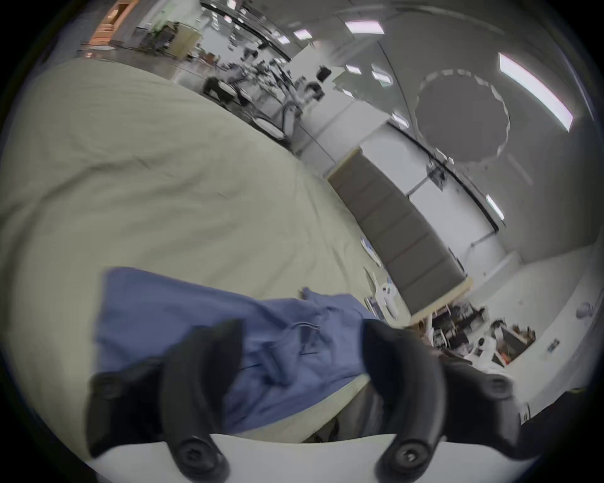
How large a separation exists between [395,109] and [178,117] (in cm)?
988.8

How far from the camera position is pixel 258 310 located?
19.2 centimetres

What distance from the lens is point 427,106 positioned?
3.058ft

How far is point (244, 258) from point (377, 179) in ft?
3.59

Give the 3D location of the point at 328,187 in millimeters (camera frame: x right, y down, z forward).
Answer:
(177, -365, 1155)

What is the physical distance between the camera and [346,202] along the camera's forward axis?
3.909 feet

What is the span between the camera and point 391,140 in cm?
658.5

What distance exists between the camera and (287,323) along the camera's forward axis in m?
0.21

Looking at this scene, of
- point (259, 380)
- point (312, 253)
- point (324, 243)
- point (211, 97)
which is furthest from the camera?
point (211, 97)

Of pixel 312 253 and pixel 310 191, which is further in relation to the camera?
pixel 310 191

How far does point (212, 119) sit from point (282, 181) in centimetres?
36.2

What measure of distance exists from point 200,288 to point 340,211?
2.882 ft

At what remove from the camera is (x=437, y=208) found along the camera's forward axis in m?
5.57

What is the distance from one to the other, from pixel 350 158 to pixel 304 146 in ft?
8.48

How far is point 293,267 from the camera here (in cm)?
32.1

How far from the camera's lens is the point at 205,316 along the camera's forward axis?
146mm

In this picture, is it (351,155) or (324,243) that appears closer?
(324,243)

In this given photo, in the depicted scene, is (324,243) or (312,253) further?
(324,243)

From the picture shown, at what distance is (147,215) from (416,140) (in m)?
8.72

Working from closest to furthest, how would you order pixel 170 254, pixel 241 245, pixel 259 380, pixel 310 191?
pixel 259 380, pixel 170 254, pixel 241 245, pixel 310 191

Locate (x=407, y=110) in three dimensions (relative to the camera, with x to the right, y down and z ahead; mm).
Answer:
(4850, -6056, 5775)

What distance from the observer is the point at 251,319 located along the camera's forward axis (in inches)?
7.17

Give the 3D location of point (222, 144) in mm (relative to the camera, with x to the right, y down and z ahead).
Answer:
(-221, -271, 417)
